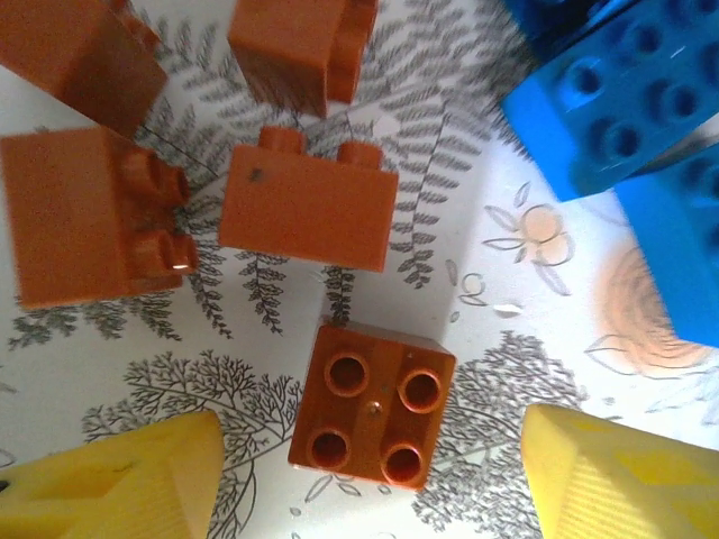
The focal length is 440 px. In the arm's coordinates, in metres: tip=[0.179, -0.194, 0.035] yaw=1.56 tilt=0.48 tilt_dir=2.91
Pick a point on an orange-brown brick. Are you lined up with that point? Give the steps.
Orange-brown brick: pixel (373, 407)
Where the gripper would land: (371, 430)
Error right in the image: about 0.000 m
Error up in the image: about 0.005 m
Image right, in the arm's axes = (cos(yaw), sin(yaw)) = (cos(1.56), sin(1.56)) = (0.011, 1.000)
Image up, in the arm's axes = (-sin(yaw), cos(yaw)) = (-1.000, 0.011)
Move = error right * image right + error up * image up = 0.000 * (0.011, 1.000) + 0.005 * (-1.000, 0.011) = (-0.005, 0.000) m
Target = tip + move = (0.179, -0.194) + (-0.005, 0.000) = (0.174, -0.194) m
Distance to move = sqrt((-0.005)^2 + 0.000^2) = 0.005 m
Lined up (within 0.02 m)? 0.005 < 0.02, so yes
